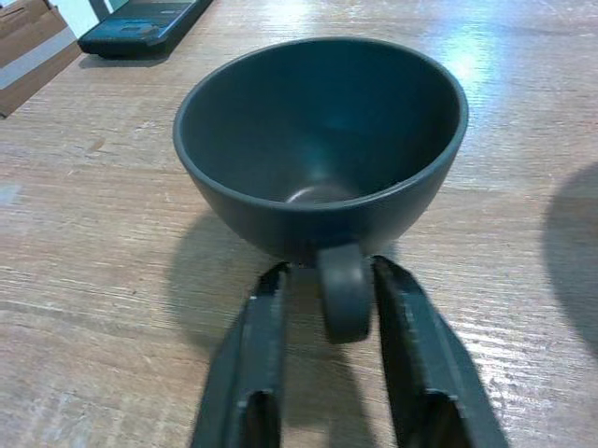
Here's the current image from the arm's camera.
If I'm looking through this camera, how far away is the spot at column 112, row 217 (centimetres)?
around 19.5 cm
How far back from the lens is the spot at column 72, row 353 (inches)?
around 5.7 in
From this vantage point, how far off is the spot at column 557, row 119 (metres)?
around 0.212 m
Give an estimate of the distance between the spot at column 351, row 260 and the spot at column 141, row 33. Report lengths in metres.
around 0.302 m
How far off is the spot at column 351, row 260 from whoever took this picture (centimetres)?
around 9.2 cm
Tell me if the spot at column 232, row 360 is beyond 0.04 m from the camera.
yep
